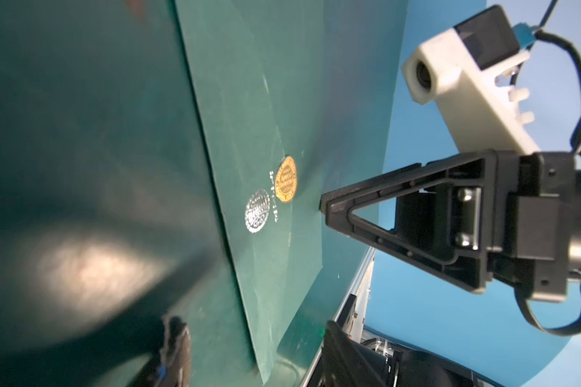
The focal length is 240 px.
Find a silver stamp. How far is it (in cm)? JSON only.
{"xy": [259, 201], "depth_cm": 12.4}
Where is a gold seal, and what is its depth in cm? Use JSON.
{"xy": [286, 177], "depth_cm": 14.3}
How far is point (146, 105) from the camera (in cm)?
6.6
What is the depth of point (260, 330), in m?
0.154
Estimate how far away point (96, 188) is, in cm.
6.1
